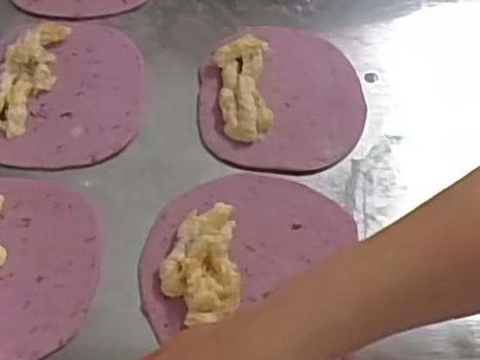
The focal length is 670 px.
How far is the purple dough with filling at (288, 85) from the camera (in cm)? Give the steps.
Opposite edges: (196, 101), (366, 101)
Physical size ≈ 13.2 cm
Apparent size = 366 - 196 = 170 px
Distance = focal length · physical size / apparent size = 670 · 13.2 / 170 = 52.0 cm
